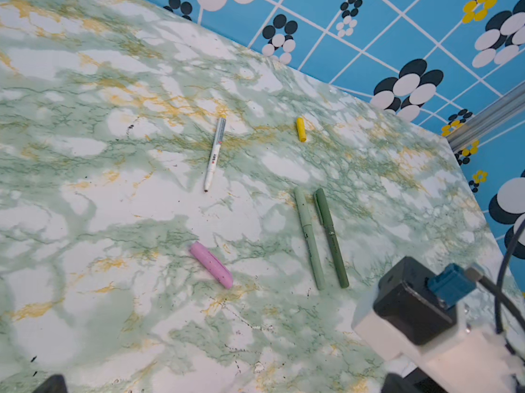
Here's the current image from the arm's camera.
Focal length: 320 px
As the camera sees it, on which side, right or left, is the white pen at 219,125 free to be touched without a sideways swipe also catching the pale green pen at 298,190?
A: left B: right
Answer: A
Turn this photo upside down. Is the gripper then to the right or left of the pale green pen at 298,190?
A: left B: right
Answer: B
